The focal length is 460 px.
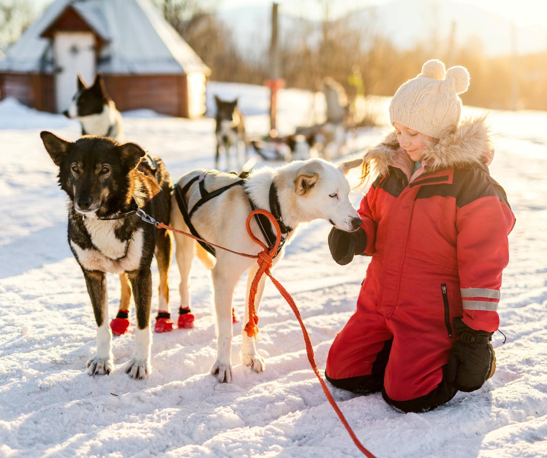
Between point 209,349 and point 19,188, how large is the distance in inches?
196

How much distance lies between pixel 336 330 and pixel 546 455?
155 centimetres

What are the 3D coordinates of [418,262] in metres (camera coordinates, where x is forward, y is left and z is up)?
(2.37, -0.75, -0.18)

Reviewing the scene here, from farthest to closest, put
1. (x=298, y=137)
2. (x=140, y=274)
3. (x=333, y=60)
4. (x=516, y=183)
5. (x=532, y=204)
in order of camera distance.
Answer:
(x=333, y=60) → (x=298, y=137) → (x=516, y=183) → (x=532, y=204) → (x=140, y=274)

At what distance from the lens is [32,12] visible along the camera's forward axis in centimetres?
3225

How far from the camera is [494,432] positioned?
6.87 feet

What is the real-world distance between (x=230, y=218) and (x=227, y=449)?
1208 millimetres

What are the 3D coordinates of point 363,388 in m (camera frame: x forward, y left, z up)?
(2.57, -0.51, -0.90)

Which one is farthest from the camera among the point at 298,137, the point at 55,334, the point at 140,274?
the point at 298,137

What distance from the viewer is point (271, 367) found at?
2783 millimetres

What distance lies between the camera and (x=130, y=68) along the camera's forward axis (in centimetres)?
1455

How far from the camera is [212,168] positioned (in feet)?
29.6

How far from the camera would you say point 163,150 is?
10.3 m

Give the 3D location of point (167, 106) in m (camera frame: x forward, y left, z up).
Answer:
(15.48, 3.57, 4.14)

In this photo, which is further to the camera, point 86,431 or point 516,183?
point 516,183

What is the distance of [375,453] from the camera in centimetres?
195

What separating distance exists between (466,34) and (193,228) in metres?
49.2

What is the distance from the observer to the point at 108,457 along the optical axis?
1881 millimetres

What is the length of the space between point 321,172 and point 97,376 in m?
1.66

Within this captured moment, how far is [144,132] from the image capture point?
38.4 feet

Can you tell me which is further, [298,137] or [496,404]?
[298,137]

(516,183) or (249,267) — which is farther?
(516,183)

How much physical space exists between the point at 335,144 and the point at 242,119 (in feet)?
9.74
